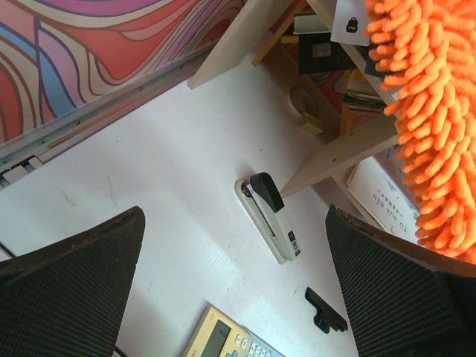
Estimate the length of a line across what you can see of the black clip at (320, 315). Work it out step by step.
Real size ~ 4.0 cm
Endpoints: (314, 322), (330, 305)
Size in the image = sqrt((330 - 314)**2 + (322 - 305)**2) = 23 px
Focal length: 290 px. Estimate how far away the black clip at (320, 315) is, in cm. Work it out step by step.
Depth = focal length * real size / size in the image = 290 * 4.0 / 23 = 50.4 cm
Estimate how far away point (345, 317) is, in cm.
50.9
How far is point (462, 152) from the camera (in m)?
0.223
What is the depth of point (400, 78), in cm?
22.7
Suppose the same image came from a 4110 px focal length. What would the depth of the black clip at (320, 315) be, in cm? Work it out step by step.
Depth = focal length * real size / size in the image = 4110 * 4.0 / 23 = 714.8 cm
